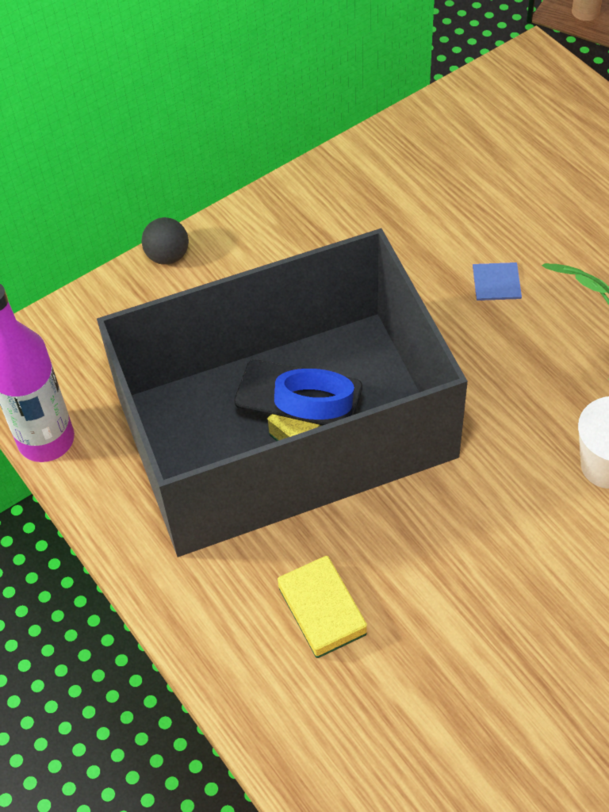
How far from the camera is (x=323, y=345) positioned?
1.791 m

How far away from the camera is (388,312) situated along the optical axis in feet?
5.763

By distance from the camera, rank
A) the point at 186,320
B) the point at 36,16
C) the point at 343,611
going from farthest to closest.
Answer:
1. the point at 36,16
2. the point at 186,320
3. the point at 343,611

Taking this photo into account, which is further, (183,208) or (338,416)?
(183,208)

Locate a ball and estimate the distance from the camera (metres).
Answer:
(165, 240), 1.834 metres

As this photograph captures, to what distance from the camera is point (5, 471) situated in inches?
100.62

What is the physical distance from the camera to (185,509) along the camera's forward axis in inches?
60.55

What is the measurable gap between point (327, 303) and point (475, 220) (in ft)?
0.978

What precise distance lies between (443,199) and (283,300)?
36.1cm

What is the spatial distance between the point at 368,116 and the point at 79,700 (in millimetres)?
1213

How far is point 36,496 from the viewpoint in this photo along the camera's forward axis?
1.695m

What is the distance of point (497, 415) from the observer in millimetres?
1719

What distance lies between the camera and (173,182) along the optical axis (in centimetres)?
228.1

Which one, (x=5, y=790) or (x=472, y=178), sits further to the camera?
(x=5, y=790)

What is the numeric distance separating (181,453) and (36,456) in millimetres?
186

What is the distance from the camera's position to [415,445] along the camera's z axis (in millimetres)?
1618

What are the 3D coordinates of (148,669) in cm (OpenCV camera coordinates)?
(-28.9, 48.8, 243.8)

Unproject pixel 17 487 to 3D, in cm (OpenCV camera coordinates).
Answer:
(-57.0, 16.2, 261.6)
